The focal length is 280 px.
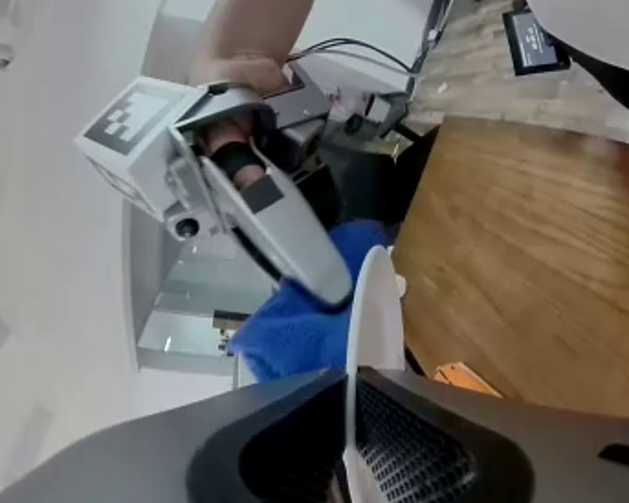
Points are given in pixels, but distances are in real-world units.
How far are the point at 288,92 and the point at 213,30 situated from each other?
8.0 cm

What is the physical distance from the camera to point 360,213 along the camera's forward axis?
1.357 m

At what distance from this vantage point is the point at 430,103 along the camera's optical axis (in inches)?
75.43

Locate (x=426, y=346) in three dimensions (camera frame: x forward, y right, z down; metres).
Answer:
(0.630, 0.269, 0.235)

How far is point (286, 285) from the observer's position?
0.139 m

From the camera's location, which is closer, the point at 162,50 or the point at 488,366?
the point at 488,366

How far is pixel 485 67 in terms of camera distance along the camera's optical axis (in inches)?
54.16

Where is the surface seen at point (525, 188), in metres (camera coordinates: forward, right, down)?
(0.426, 0.394, -0.116)

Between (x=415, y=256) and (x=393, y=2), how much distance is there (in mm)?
2373

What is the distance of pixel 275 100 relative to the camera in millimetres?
178

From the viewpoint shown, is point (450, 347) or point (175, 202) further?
point (450, 347)

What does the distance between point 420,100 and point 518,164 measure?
2000 millimetres

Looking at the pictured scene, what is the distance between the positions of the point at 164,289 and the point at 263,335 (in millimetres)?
5040

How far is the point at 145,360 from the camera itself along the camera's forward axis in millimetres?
3135

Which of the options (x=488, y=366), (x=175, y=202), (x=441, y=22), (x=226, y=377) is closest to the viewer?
(x=175, y=202)

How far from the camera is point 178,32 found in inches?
71.13

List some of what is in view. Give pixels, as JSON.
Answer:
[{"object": "desk", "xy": [622, 294]}]

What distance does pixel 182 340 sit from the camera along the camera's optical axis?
394.3 cm
